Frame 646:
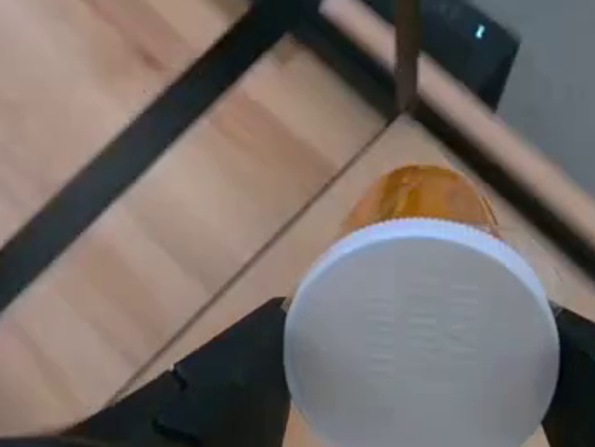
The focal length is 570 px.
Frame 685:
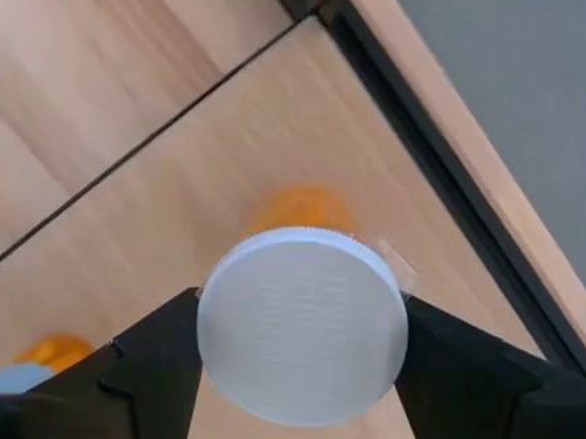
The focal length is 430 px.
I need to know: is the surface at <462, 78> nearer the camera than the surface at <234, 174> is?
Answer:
no
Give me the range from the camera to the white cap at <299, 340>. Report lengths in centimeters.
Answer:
Its depth is about 9 cm.
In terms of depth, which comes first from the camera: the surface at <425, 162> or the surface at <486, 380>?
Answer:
The surface at <486, 380> is in front.
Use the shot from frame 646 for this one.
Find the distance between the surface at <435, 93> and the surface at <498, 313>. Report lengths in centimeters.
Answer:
Roughly 20 cm.
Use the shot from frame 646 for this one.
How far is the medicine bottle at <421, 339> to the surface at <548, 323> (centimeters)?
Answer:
Somewhere around 2 cm.
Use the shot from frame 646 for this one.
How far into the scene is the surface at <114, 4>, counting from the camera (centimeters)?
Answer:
Roughly 37 cm from the viewpoint.
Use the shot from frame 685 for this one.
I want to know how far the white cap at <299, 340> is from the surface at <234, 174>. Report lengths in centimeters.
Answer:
Around 9 cm, point to point.
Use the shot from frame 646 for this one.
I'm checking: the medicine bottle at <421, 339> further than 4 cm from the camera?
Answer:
yes
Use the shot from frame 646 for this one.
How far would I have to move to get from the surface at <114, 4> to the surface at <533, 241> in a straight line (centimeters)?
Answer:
Approximately 29 cm.
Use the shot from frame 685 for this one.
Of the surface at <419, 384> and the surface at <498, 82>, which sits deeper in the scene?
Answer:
The surface at <498, 82> is more distant.
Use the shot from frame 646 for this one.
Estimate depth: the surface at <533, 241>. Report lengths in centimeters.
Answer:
The camera is 24 cm from the surface at <533, 241>.
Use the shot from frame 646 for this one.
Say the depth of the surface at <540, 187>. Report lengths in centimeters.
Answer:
About 27 cm.
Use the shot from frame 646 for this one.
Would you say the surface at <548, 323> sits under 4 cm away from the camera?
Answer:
no
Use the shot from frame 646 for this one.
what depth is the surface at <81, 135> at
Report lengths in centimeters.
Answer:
That's 35 cm.
